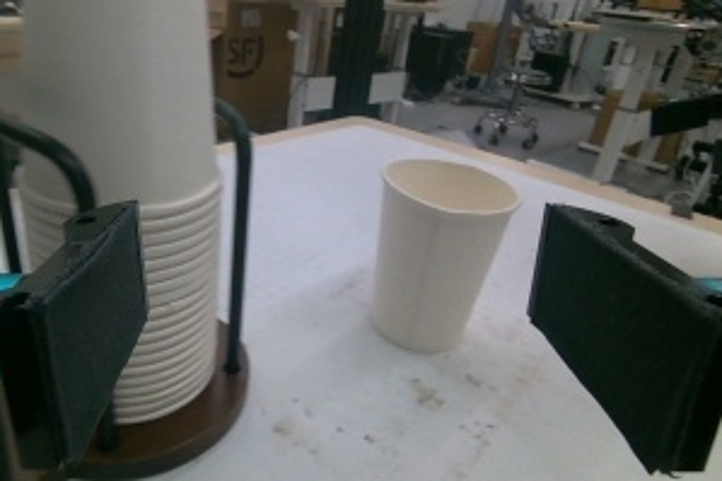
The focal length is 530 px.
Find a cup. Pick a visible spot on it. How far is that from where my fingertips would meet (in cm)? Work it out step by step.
Where the fingertips would meet: pixel (336, 261), depth ≈ 11.4 cm
Cup: pixel (418, 305), depth ≈ 27.5 cm
Ahead = object depth - fingertip depth = 27.5 - 11.4 = 16.1 cm
Right of the fingertips ≈ 5.7 cm
Down from the fingertips ≈ 3.4 cm
Straight-line distance = sqrt(ahead^2 + right^2 + down^2) = sqrt(16.1^2 + 5.7^2 + 3.4^2) = 17.4 cm
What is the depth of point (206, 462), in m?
0.212
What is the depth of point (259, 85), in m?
2.690
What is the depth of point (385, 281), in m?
0.286
